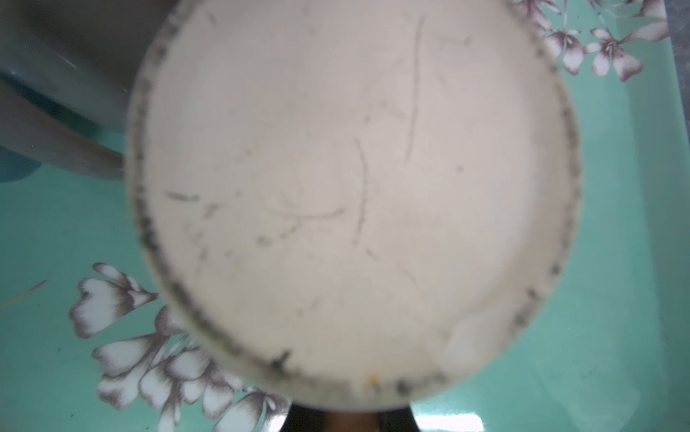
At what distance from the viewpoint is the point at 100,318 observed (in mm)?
116

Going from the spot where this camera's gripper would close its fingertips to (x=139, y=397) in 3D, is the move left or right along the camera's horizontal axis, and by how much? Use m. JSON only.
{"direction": "left", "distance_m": 0.100}

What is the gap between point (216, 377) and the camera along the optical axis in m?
0.12

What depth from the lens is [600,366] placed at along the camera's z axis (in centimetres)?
13.1

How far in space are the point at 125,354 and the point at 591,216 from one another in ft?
0.85

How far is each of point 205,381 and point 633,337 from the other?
0.753 feet

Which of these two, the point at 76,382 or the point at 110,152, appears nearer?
the point at 110,152

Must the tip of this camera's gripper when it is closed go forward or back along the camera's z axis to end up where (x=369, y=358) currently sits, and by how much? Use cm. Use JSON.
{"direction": "back", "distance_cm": 5.4}

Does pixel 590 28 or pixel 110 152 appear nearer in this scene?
pixel 110 152

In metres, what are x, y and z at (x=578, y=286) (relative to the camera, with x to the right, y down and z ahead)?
(0.128, 0.039, 0.136)

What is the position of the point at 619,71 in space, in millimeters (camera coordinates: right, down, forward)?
(175, -88, 158)

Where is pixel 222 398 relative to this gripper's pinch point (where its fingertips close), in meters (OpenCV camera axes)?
(-0.062, 0.032, 0.021)

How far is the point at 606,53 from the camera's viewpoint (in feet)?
0.52

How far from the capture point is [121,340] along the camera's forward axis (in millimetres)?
115

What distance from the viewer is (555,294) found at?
135 mm

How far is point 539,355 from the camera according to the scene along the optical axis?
0.424 feet

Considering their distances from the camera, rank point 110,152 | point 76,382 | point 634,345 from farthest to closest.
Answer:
point 634,345 → point 76,382 → point 110,152

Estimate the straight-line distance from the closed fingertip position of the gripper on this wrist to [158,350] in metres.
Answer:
0.10

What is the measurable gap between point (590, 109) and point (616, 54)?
45 millimetres

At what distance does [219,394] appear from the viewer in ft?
0.38

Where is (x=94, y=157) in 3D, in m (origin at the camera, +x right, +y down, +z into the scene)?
(-0.084, -0.017, 0.078)

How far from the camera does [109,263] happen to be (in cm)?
11.9

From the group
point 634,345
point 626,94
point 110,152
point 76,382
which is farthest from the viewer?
point 626,94

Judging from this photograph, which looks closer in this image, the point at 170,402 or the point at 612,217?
the point at 170,402

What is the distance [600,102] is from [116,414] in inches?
12.27

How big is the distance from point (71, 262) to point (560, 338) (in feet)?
0.84

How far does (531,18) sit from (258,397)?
26.3cm
